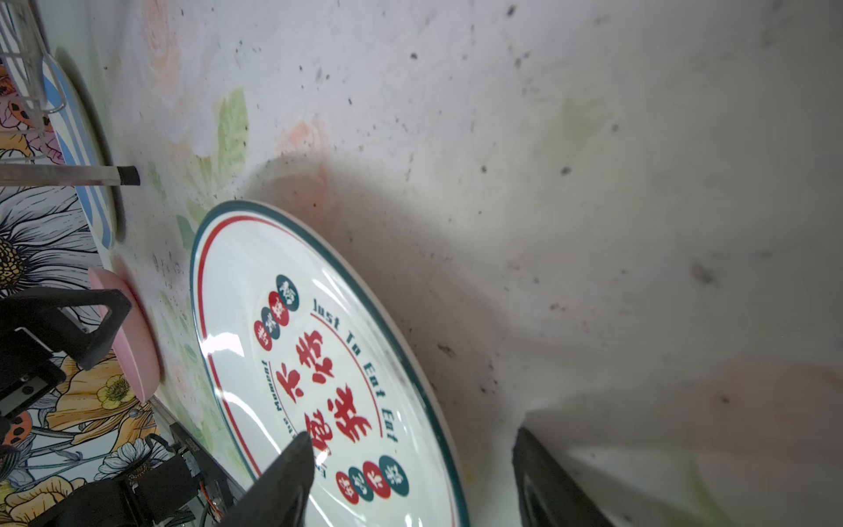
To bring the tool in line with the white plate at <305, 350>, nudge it left.
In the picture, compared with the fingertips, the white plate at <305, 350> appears higher.
